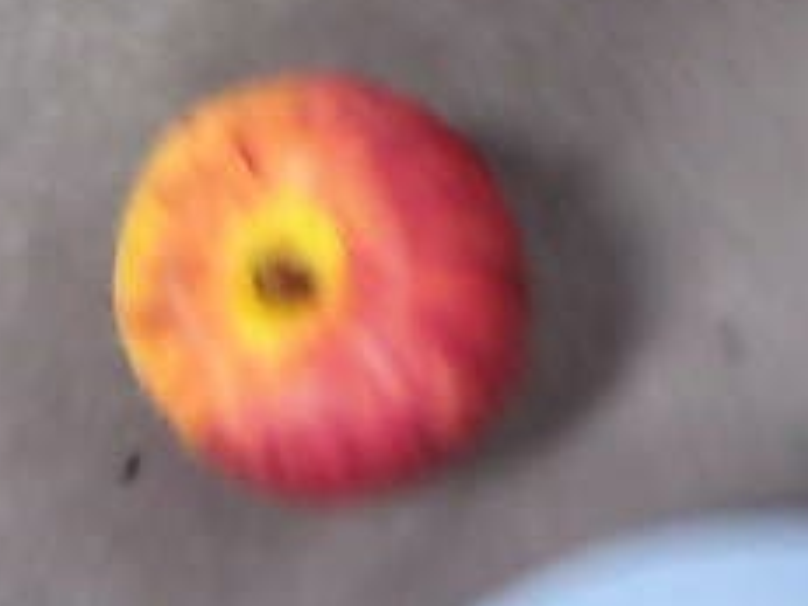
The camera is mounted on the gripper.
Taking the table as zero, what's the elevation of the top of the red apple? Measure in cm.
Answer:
Roughly 6.4 cm
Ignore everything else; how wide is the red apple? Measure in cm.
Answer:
Roughly 6.8 cm
